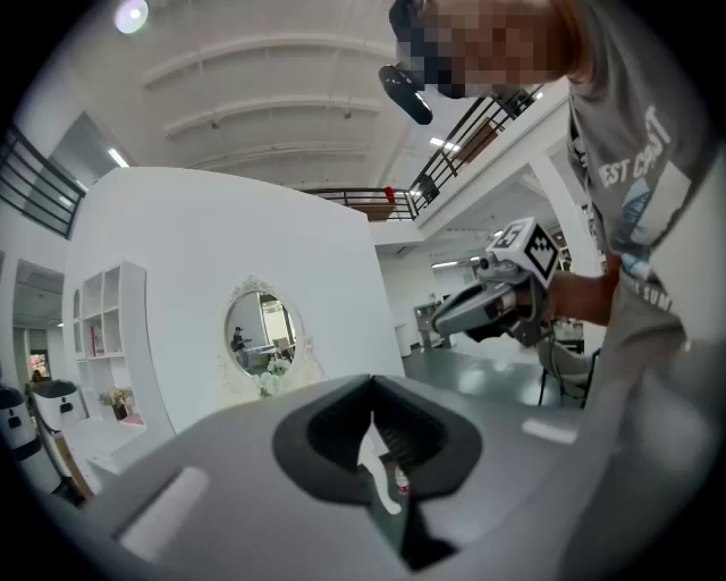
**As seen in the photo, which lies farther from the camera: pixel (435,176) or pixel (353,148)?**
pixel (353,148)

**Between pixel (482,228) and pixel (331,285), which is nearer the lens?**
pixel (331,285)

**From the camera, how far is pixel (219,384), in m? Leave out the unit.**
0.85

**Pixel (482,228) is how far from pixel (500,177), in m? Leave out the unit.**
2.45

